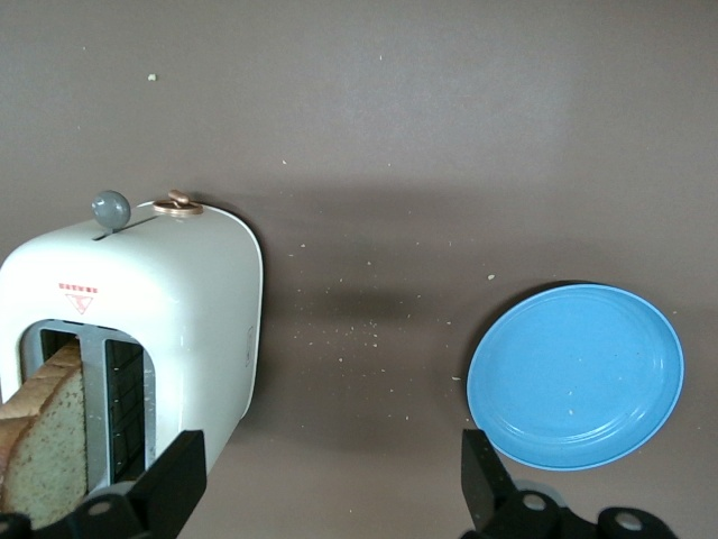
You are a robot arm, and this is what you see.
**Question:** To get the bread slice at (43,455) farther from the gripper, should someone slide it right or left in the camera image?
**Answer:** Left.

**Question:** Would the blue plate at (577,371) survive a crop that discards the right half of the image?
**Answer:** No.

